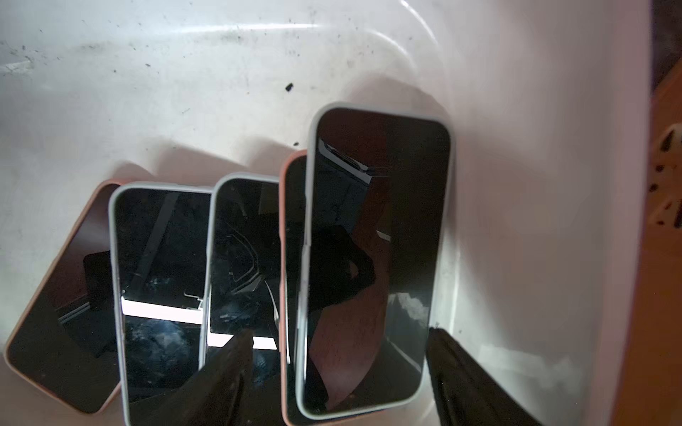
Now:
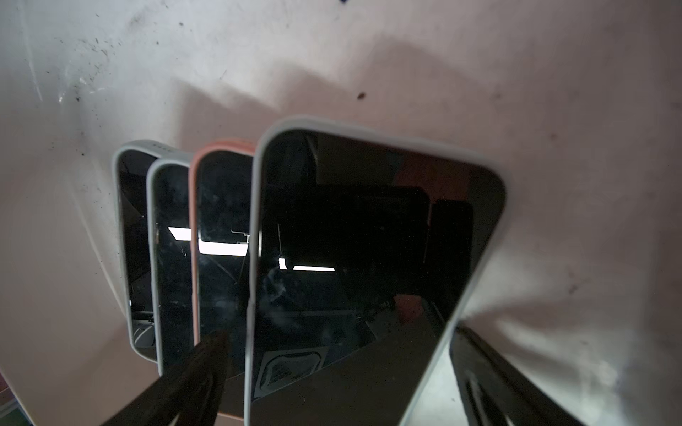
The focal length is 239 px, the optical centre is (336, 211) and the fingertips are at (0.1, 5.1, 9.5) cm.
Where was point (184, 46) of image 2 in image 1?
[148, 81]
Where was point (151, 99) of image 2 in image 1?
[89, 113]
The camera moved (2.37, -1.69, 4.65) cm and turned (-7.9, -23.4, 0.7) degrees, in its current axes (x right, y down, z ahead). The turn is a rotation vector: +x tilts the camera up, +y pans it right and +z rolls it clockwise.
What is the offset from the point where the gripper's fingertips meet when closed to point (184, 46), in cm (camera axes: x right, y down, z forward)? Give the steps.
In image 1: (148, 81)
Lens distortion: small
Corrected for the turn = (148, 81) rotated by (7.9, 23.4, -0.7) degrees = (264, 68)
Disparity in x = 264 − 184 = 80 px
Pixels from centre = 264 − 336 = -72 px
Depth = (focal length × move right − pixels from centre × move ahead) ÷ disparity = (239 × 2.37 − (-72) × 4.65) ÷ 80 = (566.43 − (-334.8)) ÷ 80 = 901.23 ÷ 80 = 11.3 cm
Right of the camera ≈ -7.2 cm
Down from the camera ≈ -7.3 cm
From the fingertips = (right, down, depth) − fingertips = (-7.2, -7.3, 11.3) − (0.1, 5.1, 9.5) = (-7.3, -12.4, 1.8) cm
Between the fingers? no
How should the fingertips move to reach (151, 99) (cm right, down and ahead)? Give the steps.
In image 1: (89, 113)
Lens distortion: small
Corrected for the turn = (89, 113) rotated by (7.9, 23.4, -0.7) degrees = (228, 105)
Disparity in x = 228 − 151 = 77 px
Pixels from centre = 228 − 336 = -108 px
Depth = (focal length × move right − pixels from centre × move ahead) ÷ disparity = (239 × 2.37 − (-108) × 4.65) ÷ 77 = (566.43 − (-502.2)) ÷ 77 = 1068.63 ÷ 77 = 13.9 cm
Right of the camera ≈ -10.8 cm
Down from the camera ≈ -6.1 cm
From the fingertips = (right, down, depth) − fingertips = (-10.8, -6.1, 13.9) − (0.1, 5.1, 9.5) = (-10.9, -11.2, 4.4) cm
Between the fingers? no
